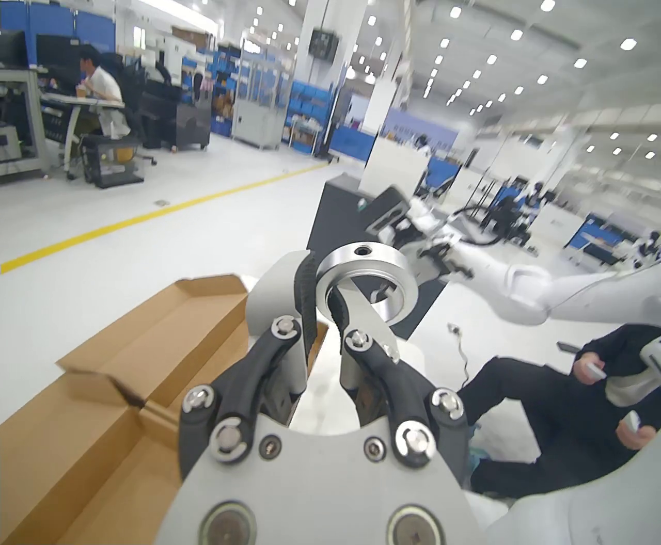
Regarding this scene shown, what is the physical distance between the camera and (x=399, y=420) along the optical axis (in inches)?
2.49

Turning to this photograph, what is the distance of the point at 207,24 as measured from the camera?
5.164 m

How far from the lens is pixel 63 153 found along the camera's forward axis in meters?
2.255

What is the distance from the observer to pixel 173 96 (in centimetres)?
358.3

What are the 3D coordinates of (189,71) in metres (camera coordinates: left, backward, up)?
(2.111, -3.708, 3.237)

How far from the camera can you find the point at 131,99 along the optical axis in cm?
267.7

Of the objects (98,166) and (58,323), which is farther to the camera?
(98,166)

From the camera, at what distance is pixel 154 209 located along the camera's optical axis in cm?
233.5

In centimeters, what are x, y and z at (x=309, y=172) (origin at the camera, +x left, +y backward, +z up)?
(26.5, -529.7, 222.0)

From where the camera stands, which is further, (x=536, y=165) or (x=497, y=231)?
(x=536, y=165)

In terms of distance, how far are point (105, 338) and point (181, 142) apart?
177.64 inches

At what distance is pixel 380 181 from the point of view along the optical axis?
3.759ft

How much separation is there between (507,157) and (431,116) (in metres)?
2.209

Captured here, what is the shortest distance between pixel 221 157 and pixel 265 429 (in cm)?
513.7

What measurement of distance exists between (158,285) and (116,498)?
5.058ft

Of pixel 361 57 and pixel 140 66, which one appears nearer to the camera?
pixel 140 66

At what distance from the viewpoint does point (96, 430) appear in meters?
0.315
